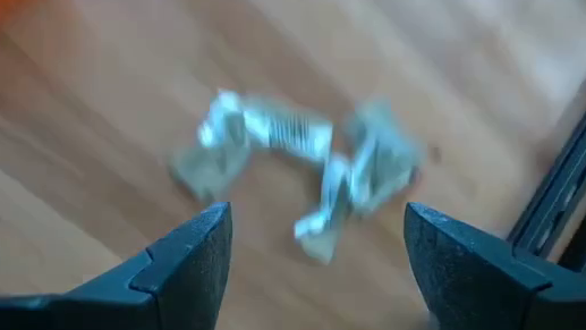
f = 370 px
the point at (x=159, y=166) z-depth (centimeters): 21.0
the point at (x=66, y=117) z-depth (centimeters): 19.6
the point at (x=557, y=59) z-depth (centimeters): 29.8
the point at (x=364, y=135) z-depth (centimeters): 24.7
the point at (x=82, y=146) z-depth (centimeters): 19.8
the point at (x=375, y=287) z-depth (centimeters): 25.3
